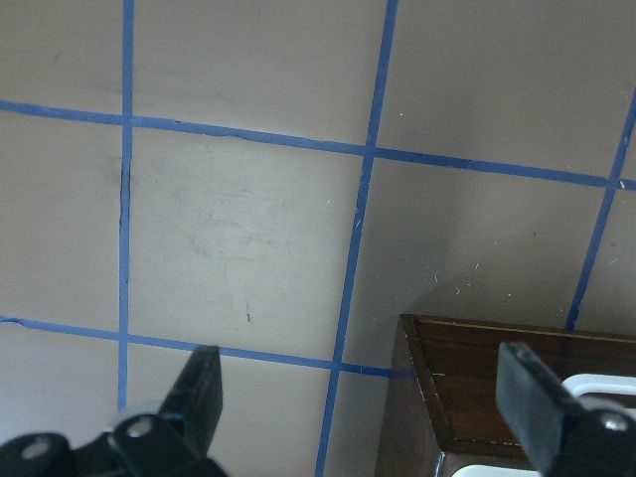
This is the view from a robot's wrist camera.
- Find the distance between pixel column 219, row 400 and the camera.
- 14 cm
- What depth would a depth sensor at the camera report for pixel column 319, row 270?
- 49 cm
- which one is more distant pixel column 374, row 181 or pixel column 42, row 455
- Pixel column 374, row 181
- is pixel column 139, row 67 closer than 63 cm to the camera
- Yes
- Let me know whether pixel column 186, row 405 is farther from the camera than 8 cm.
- Yes
